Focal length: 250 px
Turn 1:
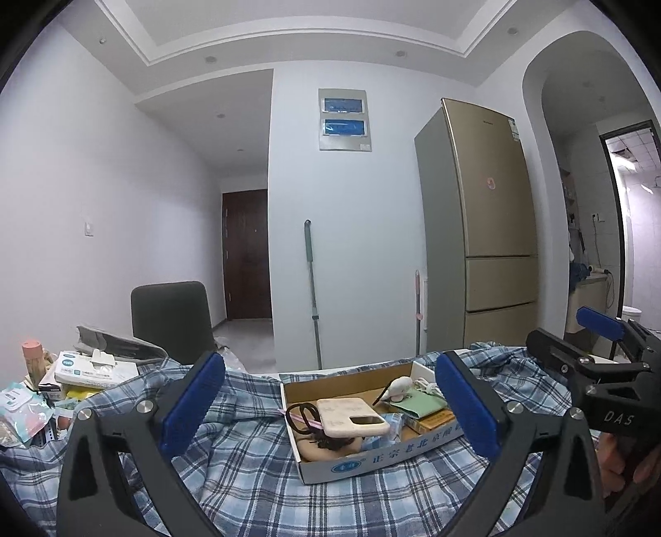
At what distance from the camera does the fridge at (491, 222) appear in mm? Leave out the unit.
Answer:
1005
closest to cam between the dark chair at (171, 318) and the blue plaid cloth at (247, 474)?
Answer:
blue plaid cloth
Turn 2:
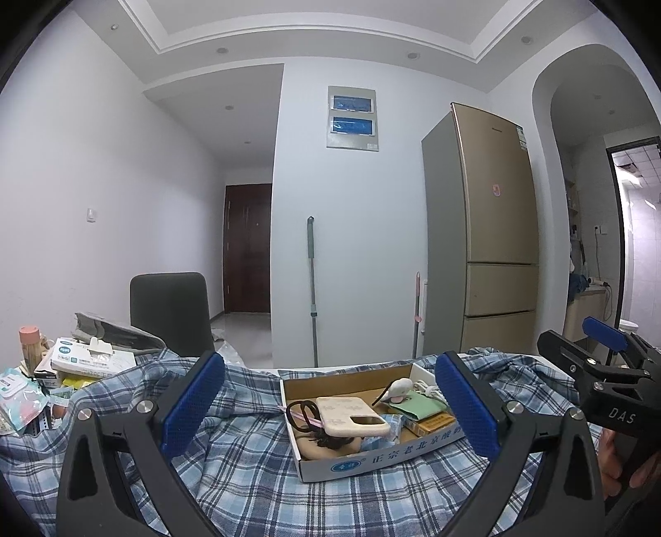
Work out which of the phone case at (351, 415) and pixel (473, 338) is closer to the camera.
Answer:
phone case at (351, 415)
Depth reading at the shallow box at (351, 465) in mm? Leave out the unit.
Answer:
207
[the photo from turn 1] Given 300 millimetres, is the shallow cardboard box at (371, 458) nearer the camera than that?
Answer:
Yep
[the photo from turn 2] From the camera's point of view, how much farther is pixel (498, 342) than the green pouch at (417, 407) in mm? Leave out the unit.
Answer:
750
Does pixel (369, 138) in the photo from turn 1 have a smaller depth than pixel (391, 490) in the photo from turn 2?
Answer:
Nope
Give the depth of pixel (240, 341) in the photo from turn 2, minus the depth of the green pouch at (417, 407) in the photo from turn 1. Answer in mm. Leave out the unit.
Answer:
2481
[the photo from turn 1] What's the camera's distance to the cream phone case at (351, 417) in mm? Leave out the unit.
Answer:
271
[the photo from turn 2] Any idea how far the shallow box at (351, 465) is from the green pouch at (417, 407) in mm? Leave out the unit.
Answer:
136
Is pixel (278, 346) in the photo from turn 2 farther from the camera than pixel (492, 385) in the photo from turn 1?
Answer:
Yep
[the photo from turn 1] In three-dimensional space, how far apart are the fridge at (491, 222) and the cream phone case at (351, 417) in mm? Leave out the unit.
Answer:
1123
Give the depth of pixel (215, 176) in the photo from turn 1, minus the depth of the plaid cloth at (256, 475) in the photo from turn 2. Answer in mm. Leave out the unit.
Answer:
3349
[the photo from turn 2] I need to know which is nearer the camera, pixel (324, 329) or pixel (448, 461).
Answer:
pixel (448, 461)
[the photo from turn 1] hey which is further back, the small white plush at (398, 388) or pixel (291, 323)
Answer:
pixel (291, 323)
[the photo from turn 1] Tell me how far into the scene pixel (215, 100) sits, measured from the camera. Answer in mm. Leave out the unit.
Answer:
1673
